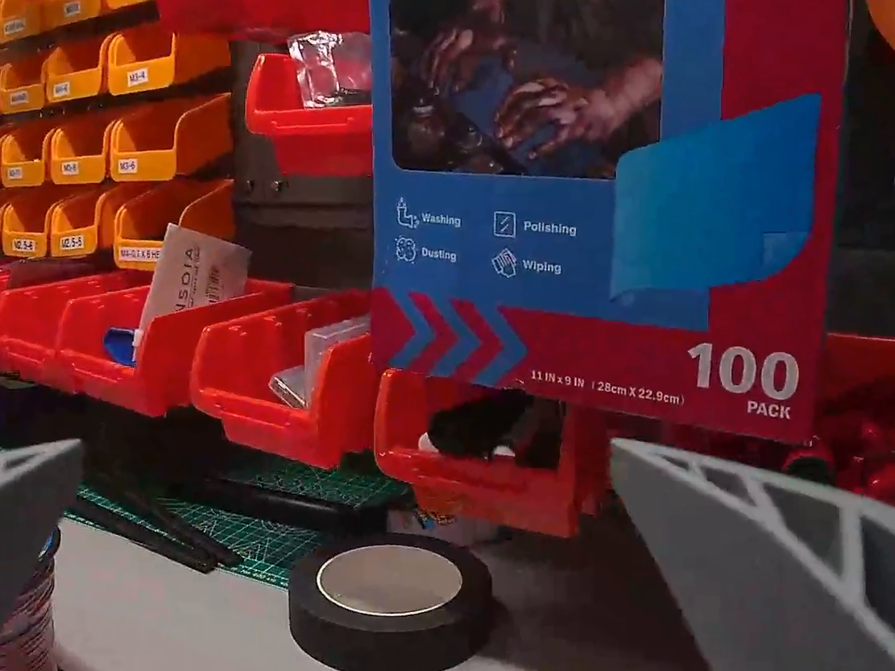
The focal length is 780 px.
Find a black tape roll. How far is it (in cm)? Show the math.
Position in the image: (379, 606)
Edge pixels: (290, 606), (491, 606)
Apparent size = 491 − 290 = 201 px
Real size ≈ 10.4 cm
Depth = focal length × real size ÷ apparent size = 780 × 10.4 ÷ 201 = 40.4 cm
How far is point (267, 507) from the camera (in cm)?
55.7
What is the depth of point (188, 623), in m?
0.424
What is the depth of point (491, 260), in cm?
31.2
